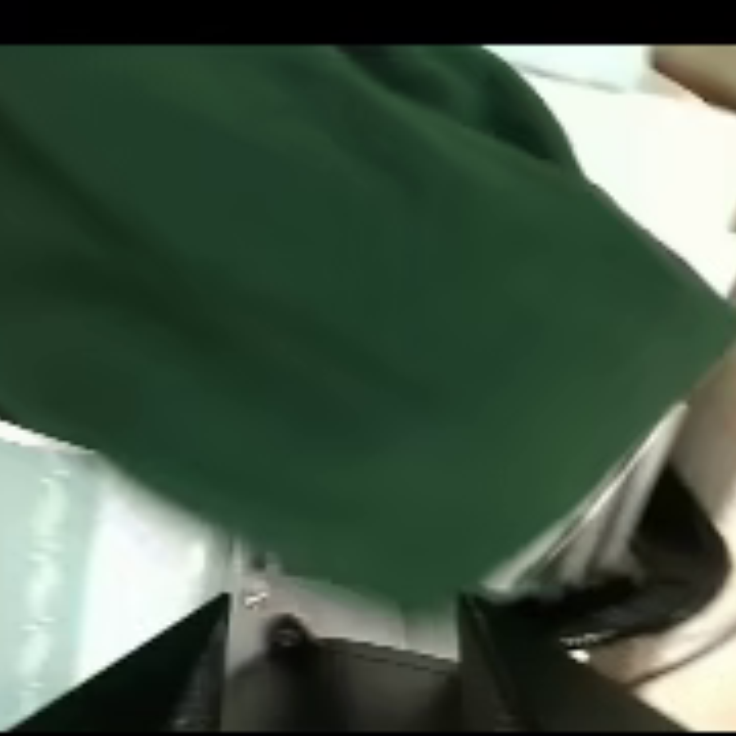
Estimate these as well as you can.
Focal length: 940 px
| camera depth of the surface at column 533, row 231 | 319 mm. |
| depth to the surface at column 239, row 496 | 337 mm. |
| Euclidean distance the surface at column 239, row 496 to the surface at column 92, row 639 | 131 mm. |
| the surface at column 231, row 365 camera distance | 325 mm. |
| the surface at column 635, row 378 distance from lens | 336 mm. |
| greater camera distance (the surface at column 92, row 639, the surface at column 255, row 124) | The surface at column 92, row 639. |
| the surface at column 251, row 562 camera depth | 397 mm. |
